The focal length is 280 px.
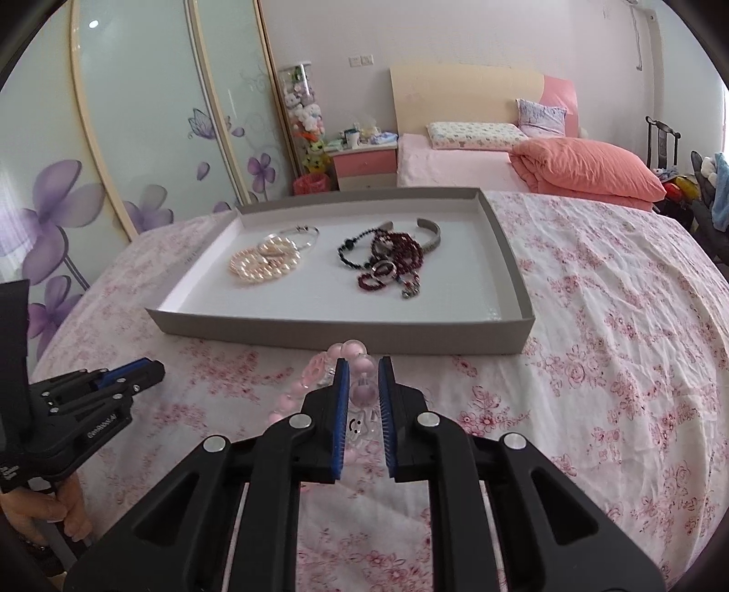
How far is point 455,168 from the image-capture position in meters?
1.236

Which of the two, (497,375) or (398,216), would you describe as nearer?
(497,375)

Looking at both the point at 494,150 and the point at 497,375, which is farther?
the point at 494,150

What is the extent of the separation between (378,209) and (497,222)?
0.146 m

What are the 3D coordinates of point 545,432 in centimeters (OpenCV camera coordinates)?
(10.5, 7.9, 12.3)

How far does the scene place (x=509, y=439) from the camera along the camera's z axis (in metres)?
0.061

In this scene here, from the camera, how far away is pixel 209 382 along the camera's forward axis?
0.186 meters

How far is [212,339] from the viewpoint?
21.9cm

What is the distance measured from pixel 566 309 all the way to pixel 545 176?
0.981 metres

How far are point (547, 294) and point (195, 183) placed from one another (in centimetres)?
143.9

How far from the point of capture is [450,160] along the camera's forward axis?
4.365 feet

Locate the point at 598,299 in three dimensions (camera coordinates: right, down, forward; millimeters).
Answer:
(206, 4, 183)

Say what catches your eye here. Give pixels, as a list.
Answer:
- pink bead bracelet (315,370)

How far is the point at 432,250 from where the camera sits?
26.1 cm

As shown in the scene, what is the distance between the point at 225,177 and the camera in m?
1.328

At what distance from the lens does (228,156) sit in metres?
1.302

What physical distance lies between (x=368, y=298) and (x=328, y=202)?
0.165 meters

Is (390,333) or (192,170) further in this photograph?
(192,170)
